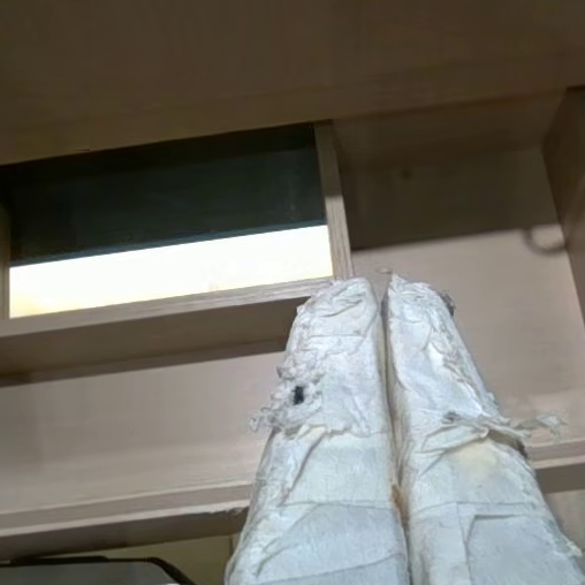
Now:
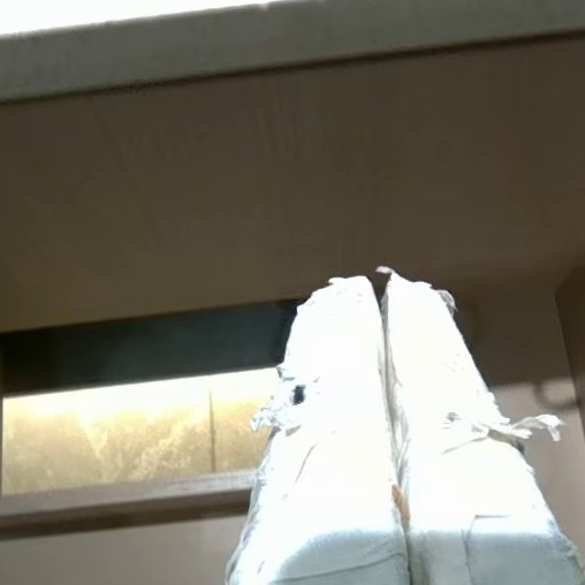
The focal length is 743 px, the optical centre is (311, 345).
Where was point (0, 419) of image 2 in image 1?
[9, 279]
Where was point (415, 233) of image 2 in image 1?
[400, 16]
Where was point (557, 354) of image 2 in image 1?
[544, 199]
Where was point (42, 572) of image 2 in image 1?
[50, 414]
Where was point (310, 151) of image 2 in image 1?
out of view
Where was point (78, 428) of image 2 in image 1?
[84, 291]
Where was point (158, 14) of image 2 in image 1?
out of view
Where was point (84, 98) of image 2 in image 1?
out of view
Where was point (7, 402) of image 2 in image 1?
[15, 268]
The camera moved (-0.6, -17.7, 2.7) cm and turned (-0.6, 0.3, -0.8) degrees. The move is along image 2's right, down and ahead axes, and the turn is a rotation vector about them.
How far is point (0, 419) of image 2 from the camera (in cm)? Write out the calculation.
Same point in image 1: (9, 279)
Lens distortion: small
With the camera's turn undone = (9, 279) rotated by (0.6, -0.3, 0.8) degrees = (5, 267)
Shift in y = 267 − 419 = -152 px
Pixels from centre = 267 − 345 = -78 px
Depth = (focal length × move down − pixels from centre × move ahead) / shift = (743 × (-17.7) − (-78) × 2.7) / (-152) = (-13151.1 − (-210.6)) / (-152) = -12940.5 / (-152) = 85.1 cm
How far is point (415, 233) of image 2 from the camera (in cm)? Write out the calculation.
Same point in image 1: (400, 16)
Lens distortion: small
With the camera's turn undone = (400, 16) rotated by (0.6, -0.3, 0.8) degrees = (401, 8)
Shift in y = 8 − 233 = -225 px
Pixels from centre = 8 − 345 = -337 px
Depth = (focal length × move down − pixels from centre × move ahead) / shift = (743 × (-17.7) − (-337) × 2.7) / (-225) = (-13151.1 − (-909.9)) / (-225) = -12241.2 / (-225) = 54.4 cm
